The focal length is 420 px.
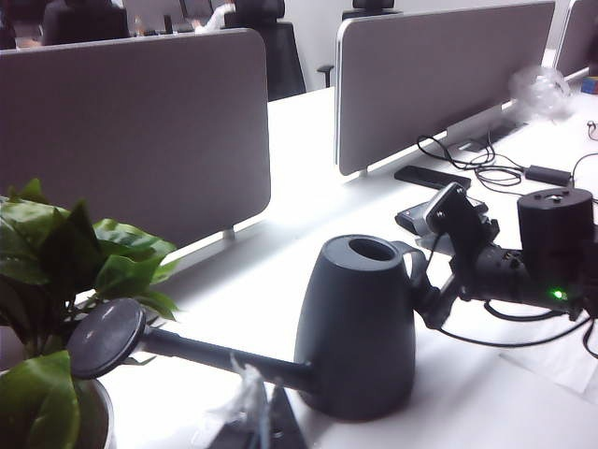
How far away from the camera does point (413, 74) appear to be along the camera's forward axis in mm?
993

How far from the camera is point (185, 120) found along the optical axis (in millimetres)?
618

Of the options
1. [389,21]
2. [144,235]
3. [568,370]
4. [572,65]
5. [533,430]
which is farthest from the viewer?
[572,65]

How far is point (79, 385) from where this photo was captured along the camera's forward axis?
24.4 centimetres

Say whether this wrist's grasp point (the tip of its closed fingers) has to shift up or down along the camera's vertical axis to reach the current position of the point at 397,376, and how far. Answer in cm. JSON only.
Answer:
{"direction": "down", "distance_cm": 11.5}

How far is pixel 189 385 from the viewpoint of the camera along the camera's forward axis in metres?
0.492

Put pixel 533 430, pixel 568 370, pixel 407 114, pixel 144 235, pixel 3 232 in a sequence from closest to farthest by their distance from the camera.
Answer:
pixel 3 232 → pixel 144 235 → pixel 533 430 → pixel 568 370 → pixel 407 114

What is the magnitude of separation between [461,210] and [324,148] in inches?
31.22

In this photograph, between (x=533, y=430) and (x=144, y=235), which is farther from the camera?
(x=533, y=430)

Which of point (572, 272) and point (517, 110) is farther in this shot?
point (517, 110)

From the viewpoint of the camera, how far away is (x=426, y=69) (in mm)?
1025

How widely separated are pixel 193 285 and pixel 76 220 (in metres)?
0.354

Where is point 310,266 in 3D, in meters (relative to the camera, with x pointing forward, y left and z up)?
(0.696, -0.006, -0.067)

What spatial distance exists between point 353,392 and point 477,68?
107.6 cm

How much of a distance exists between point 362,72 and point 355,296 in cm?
60.5

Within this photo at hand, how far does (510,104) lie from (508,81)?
0.474ft

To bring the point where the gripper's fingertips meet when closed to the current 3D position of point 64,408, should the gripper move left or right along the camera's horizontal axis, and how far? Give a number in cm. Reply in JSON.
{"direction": "left", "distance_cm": 10.8}

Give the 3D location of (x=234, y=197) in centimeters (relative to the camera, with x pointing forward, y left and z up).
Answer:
(73.8, 12.7, 4.8)

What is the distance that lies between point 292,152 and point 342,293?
82.4cm

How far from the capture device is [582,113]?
1464mm

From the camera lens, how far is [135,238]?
1.192 feet

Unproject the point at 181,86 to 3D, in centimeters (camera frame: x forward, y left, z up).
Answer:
(59.7, 17.6, 19.5)

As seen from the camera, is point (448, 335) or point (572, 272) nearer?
point (572, 272)

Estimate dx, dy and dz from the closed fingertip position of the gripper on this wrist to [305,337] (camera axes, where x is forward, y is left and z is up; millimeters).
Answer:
(345, -7, -78)

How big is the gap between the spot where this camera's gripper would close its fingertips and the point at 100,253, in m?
0.274

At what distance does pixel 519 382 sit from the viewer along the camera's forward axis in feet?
1.601

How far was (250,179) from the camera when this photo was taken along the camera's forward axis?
75.2 cm
